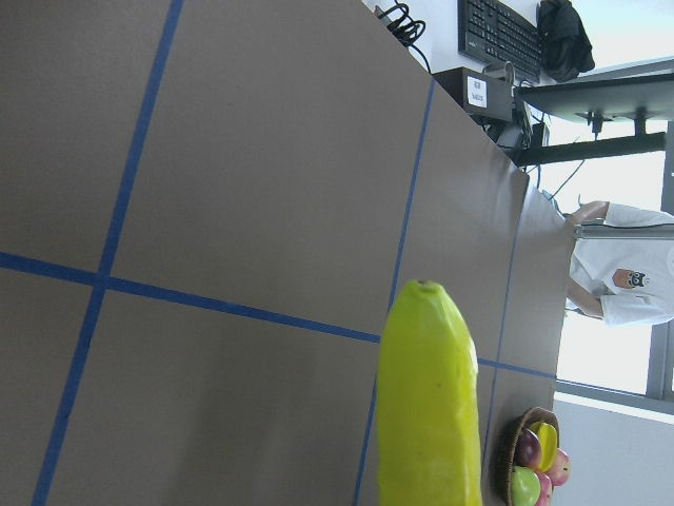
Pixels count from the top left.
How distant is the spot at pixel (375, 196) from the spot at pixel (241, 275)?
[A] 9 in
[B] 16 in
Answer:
A
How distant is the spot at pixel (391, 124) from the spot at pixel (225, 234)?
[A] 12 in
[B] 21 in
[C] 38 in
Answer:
A
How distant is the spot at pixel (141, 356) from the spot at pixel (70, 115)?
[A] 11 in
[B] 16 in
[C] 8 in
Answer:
C
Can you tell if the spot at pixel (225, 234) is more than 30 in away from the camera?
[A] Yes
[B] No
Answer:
B
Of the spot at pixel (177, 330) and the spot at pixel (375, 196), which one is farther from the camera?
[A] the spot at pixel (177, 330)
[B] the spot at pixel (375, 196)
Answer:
B
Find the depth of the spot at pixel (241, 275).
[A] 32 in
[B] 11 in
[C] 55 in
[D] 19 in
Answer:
D
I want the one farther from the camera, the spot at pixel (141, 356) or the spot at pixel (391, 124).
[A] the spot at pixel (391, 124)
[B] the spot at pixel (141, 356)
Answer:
A
